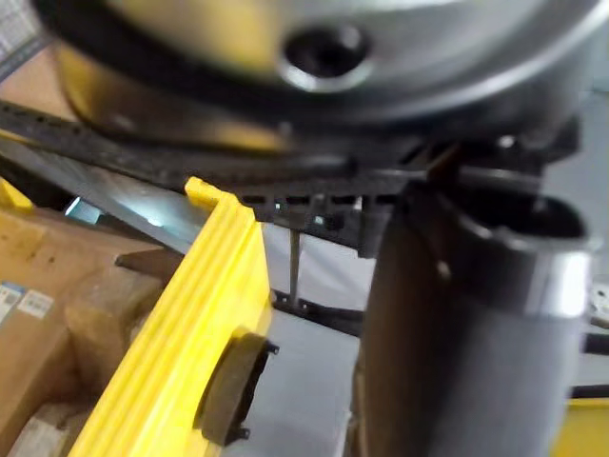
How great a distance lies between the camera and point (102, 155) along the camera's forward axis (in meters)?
0.35

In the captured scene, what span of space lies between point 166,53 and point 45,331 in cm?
49.4

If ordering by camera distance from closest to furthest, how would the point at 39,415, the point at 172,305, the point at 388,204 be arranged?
the point at 388,204 < the point at 172,305 < the point at 39,415

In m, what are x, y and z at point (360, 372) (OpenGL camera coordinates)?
(0.011, -0.031, -0.071)

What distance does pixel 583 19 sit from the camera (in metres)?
0.04

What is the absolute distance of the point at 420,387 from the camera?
0.05 metres

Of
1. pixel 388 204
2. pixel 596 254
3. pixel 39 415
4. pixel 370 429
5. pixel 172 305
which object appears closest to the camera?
pixel 596 254

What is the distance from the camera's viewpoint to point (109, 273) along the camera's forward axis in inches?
15.81

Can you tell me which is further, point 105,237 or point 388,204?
point 105,237

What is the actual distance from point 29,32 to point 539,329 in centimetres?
105.5

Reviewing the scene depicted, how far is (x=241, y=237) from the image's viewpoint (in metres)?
0.31

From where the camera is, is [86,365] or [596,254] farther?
[86,365]

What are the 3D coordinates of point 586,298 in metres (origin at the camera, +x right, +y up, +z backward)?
(0.039, -0.007, -0.041)

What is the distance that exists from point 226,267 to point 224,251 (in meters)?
0.02

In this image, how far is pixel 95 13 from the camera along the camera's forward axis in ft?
0.13

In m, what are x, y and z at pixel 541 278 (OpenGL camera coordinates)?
(0.031, -0.004, -0.040)

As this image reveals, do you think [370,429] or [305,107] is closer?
[305,107]

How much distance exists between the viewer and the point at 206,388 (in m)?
0.33

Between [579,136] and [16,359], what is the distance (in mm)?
557

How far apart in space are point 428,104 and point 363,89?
0.034 ft

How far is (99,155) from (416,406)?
1.424 feet

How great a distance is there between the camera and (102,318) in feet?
1.19

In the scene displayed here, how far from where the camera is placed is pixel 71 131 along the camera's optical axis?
35.5 cm
